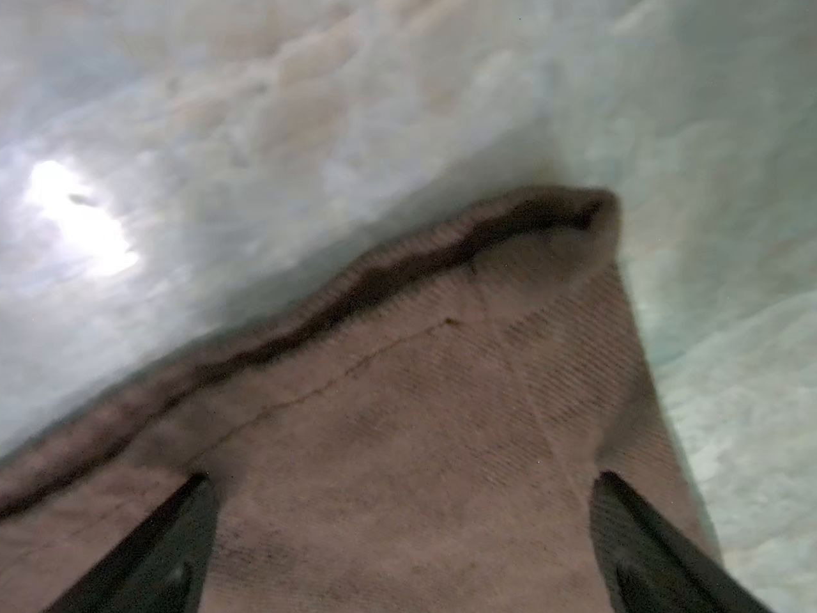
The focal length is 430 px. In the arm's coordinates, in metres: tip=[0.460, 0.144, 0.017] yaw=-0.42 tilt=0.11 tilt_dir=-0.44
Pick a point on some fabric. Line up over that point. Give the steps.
Fabric: at (404, 431)
Where the gripper would land: (394, 475)
Error right in the picture ≈ 0.002 m
Error up in the picture ≈ 0.013 m
Picture right, in the arm's axes = (cos(yaw), sin(yaw)) = (cos(-0.42), sin(-0.42)) = (0.913, -0.408)
Picture up, in the arm's axes = (-sin(yaw), cos(yaw)) = (0.408, 0.913)
Move = error right × picture right + error up × picture up = 0.002 × (0.913, -0.408) + 0.013 × (0.408, 0.913) = (0.007, 0.011) m
New position = tip + move = (0.460, 0.144) + (0.007, 0.011) = (0.467, 0.155) m
Length of the move = √(0.007² + 0.011²) = 0.013 m
Lined up already (within 0.02 m)? 0.013 < 0.02, so yes
